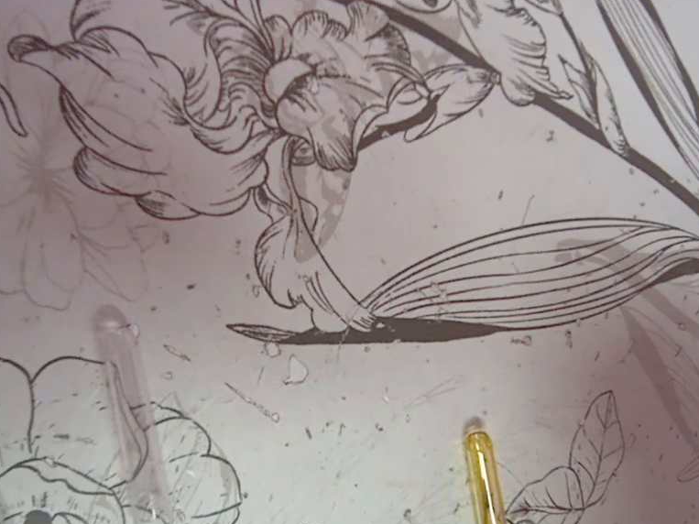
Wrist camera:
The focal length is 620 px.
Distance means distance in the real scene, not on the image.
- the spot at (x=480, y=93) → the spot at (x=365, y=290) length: 7.5 cm
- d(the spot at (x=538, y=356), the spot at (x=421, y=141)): 8.4 cm
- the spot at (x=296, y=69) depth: 17.9 cm
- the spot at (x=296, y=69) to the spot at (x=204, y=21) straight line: 2.8 cm
